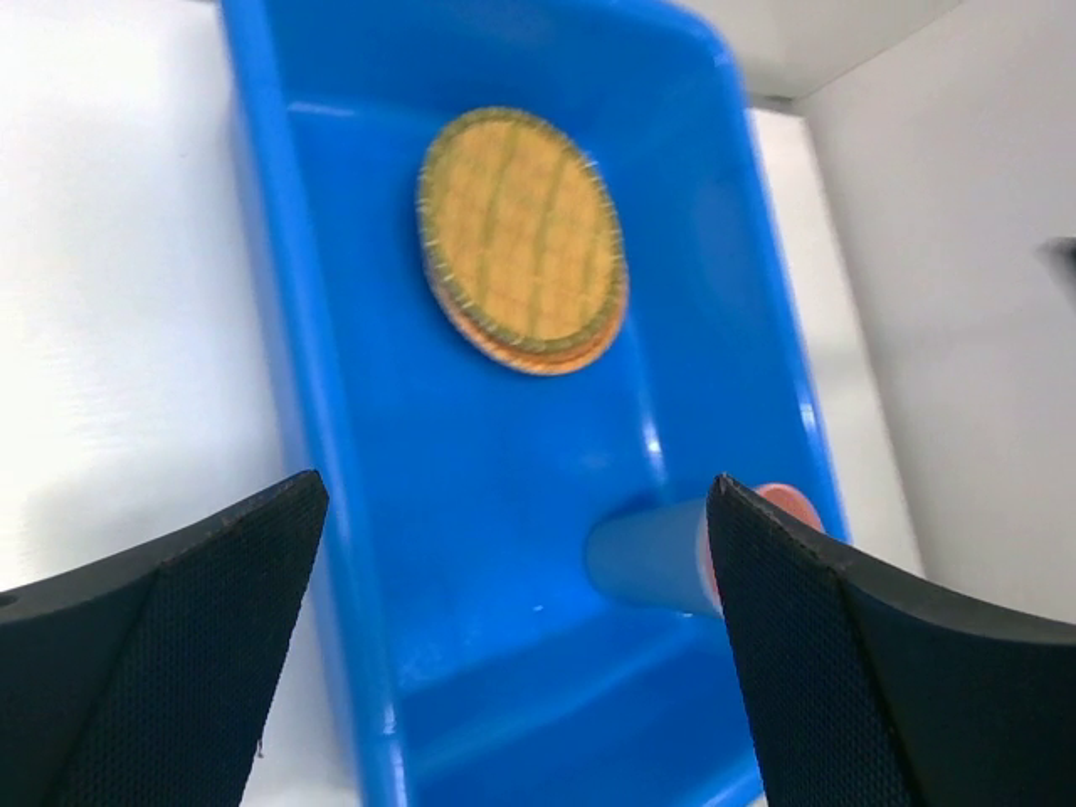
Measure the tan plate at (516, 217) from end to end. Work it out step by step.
Physical span ≈ 19.1 cm
Endpoints: (502, 109), (542, 373)
Apparent span = √((542 - 502)² + (373 - 109)²) = 267 px
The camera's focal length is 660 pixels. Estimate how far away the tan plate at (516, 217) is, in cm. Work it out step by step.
Distance = focal length · physical span / apparent span = 660 · 19.1 / 267 = 47.2 cm
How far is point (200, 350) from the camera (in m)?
0.379
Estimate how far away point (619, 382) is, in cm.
56.5
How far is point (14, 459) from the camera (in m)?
0.320
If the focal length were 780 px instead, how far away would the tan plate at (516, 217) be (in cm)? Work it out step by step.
Distance = focal length · physical span / apparent span = 780 · 19.1 / 267 = 55.8 cm
